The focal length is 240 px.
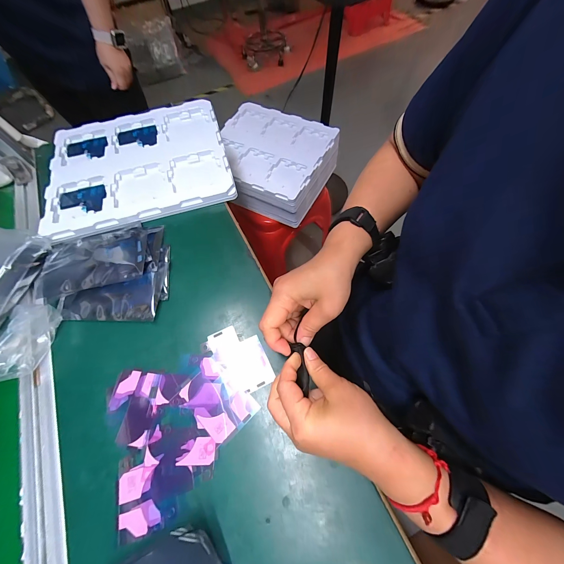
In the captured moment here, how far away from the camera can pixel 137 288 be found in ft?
1.125

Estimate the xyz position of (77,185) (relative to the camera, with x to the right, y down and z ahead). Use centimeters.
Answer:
(-36.5, -17.2, 43.5)

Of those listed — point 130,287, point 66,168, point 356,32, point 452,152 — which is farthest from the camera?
point 356,32

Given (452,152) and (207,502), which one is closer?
(452,152)

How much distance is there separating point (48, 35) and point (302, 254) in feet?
3.414

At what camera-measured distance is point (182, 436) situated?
27.2cm

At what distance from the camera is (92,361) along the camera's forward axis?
31.3cm

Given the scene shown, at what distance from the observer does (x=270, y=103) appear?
6.323 feet

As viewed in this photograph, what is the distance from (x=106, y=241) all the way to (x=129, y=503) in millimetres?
328

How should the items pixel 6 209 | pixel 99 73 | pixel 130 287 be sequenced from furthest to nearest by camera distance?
pixel 99 73 > pixel 6 209 > pixel 130 287

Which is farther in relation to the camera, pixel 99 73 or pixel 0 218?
pixel 99 73

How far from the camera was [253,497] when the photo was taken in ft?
0.809

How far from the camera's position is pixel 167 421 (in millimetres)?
278

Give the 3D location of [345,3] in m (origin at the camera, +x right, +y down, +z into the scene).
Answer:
(0.158, -0.699, 0.610)

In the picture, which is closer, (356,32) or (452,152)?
(452,152)

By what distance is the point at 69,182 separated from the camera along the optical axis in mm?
435

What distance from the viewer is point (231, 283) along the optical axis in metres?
0.360

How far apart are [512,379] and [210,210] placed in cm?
42.2

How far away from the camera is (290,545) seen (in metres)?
0.232

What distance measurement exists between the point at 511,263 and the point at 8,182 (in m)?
0.741

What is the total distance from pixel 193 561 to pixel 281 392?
17.2cm

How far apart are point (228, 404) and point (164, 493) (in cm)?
10.1

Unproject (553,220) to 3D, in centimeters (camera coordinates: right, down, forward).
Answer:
(16.1, -3.6, 14.5)
